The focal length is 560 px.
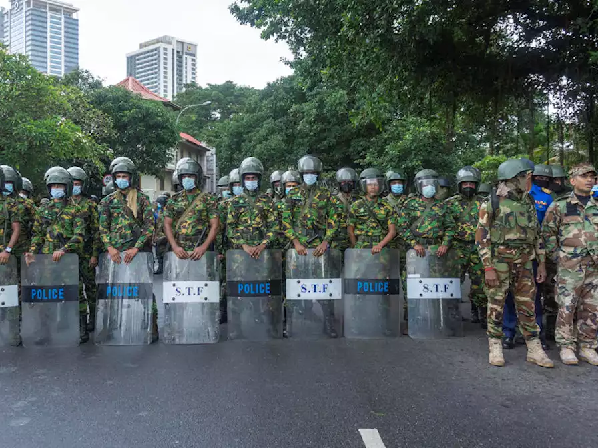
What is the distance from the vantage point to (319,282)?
639 centimetres

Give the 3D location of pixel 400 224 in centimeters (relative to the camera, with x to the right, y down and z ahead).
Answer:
(129, 0, 712)

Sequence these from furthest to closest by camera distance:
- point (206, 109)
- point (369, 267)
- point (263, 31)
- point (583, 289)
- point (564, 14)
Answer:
point (206, 109) > point (263, 31) > point (564, 14) > point (369, 267) > point (583, 289)

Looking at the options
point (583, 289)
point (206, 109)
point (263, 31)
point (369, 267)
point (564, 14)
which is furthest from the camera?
point (206, 109)

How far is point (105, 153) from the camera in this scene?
813 inches

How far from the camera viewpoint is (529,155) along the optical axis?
21803 mm

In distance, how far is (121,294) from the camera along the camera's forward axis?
20.0 feet

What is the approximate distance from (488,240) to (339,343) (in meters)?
1.98

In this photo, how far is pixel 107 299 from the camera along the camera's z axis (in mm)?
6089

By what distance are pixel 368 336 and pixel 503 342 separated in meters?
1.46

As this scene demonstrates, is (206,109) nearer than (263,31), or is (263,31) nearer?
(263,31)

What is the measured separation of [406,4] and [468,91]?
12.2 ft

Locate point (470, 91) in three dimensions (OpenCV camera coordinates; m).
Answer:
(3.60, -2.78, 11.74)

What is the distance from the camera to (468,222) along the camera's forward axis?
7.40 meters

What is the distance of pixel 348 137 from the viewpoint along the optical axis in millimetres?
22418

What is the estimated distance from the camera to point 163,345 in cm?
611

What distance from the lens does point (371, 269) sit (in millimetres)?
6416

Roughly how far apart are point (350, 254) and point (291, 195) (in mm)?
1062

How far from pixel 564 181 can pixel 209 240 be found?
445 centimetres

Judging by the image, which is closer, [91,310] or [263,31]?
[91,310]

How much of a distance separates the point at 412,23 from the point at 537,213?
4188 mm

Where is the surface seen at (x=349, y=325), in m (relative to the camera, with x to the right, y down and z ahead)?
(0.58, 1.18, 6.47)

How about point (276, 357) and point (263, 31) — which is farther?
point (263, 31)
